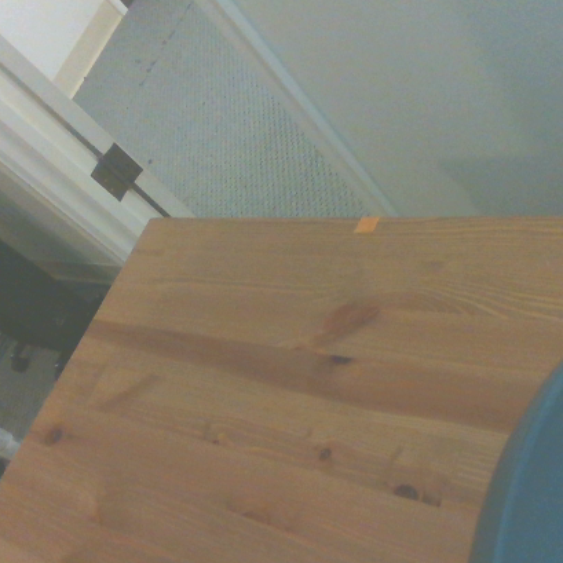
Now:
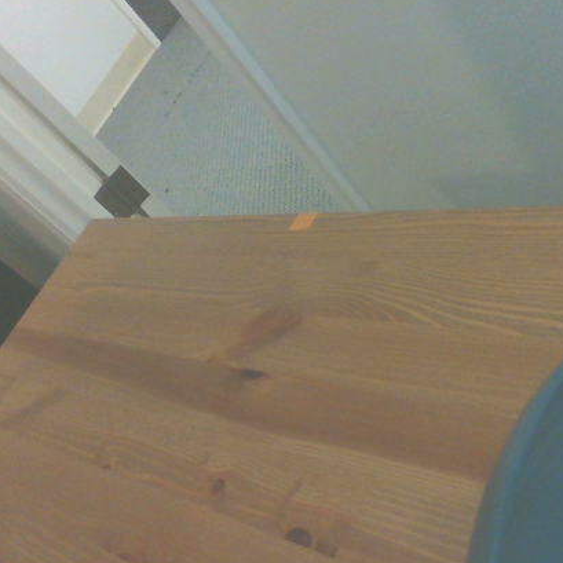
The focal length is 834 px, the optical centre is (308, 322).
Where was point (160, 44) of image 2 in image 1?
[127, 11]
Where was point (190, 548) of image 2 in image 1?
[309, 505]
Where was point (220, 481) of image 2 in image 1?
[327, 450]
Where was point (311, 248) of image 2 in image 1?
[378, 249]
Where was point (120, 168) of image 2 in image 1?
[114, 146]
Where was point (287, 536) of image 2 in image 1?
[395, 491]
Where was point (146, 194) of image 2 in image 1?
[139, 170]
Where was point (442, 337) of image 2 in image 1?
[510, 327]
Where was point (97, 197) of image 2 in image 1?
[93, 175]
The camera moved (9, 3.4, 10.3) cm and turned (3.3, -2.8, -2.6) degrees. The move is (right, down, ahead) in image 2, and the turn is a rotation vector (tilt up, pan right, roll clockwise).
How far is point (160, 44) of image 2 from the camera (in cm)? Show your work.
In image 1: (127, 11)
Lens distortion: small
Corrected for the turn = (127, 11) rotated by (-3.3, 2.8, 2.6) degrees = (185, 60)
Shift in x = 185 - 160 = 25 px
Pixels from centre = 185 - 308 = -123 px
Depth = (focal length * move right - pixels from centre * move ahead) / shift = (834 * 9 - (-123) * 10.3) / 25 = (7506 - (-1266.9)) / 25 = 8772.9 / 25 = 350.9 cm
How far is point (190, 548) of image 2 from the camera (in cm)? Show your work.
In image 1: (309, 505)
Lens distortion: small
Corrected for the turn = (309, 505) rotated by (-3.3, 2.8, 2.6) degrees = (341, 557)
Shift in x = 341 - 190 = 151 px
Pixels from centre = 341 - 308 = 33 px
Depth = (focal length * move right - pixels from centre * move ahead) / shift = (834 * 9 - 33 * 10.3) / 151 = (7506 - 339.9) / 151 = 7166.1 / 151 = 47.5 cm
